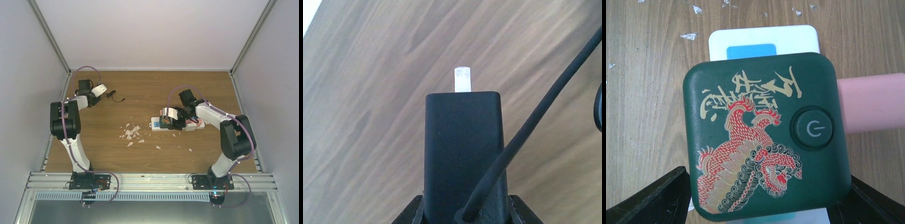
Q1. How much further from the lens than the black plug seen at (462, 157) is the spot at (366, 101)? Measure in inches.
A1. Around 4 inches

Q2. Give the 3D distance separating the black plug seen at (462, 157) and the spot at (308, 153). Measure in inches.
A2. Around 8 inches

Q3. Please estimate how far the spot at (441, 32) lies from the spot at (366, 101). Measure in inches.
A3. Around 3 inches

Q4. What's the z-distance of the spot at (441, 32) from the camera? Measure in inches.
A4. Around 6 inches

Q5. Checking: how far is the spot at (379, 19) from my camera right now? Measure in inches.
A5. Around 7 inches

